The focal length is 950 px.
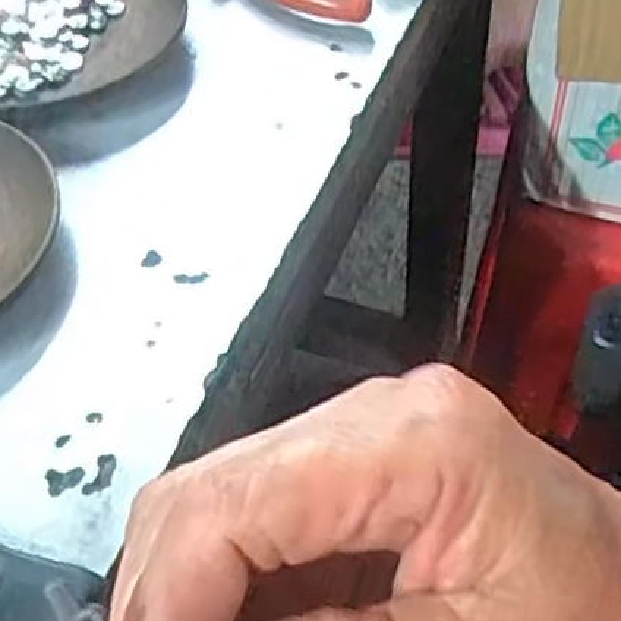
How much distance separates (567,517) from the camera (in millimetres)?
165

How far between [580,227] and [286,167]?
227mm

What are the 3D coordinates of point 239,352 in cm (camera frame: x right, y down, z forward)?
(-2.1, 1.3, 28.9)

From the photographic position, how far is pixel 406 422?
156 millimetres

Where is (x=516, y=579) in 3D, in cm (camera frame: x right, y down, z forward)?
(3.5, 4.6, 16.0)

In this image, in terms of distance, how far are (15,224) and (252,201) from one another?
0.077 metres

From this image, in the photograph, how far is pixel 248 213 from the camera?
0.324 m

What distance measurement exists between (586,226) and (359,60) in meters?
0.188

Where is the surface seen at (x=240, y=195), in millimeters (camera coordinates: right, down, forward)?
(-23, -39, 331)

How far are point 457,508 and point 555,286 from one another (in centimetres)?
37.8

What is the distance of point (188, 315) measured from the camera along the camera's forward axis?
296 millimetres

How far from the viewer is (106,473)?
0.856ft

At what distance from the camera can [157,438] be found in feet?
0.873

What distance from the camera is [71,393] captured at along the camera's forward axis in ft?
0.914

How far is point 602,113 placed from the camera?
17.94 inches

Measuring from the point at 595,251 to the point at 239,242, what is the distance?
0.845 ft

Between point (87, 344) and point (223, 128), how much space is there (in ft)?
0.360

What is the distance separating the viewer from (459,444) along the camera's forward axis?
0.157 meters
